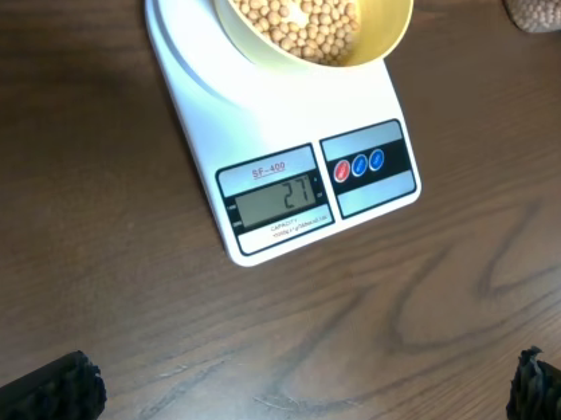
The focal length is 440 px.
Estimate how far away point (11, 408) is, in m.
0.070
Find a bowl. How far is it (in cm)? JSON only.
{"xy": [384, 34], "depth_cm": 26.0}
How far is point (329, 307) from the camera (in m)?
0.302
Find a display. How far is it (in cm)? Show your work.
Position in the image: (274, 201)
Edge pixels: (241, 212), (312, 188)
Span in pixels = √((312 − 241)² + (212 − 188)²) = 75 px
Physical span ≈ 5.0 cm
Distance = focal length × physical span / span in pixels = 440 × 5.0 / 75 = 29.3 cm
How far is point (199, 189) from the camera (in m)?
0.276
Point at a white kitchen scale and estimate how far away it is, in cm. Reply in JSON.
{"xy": [298, 138], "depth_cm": 28.2}
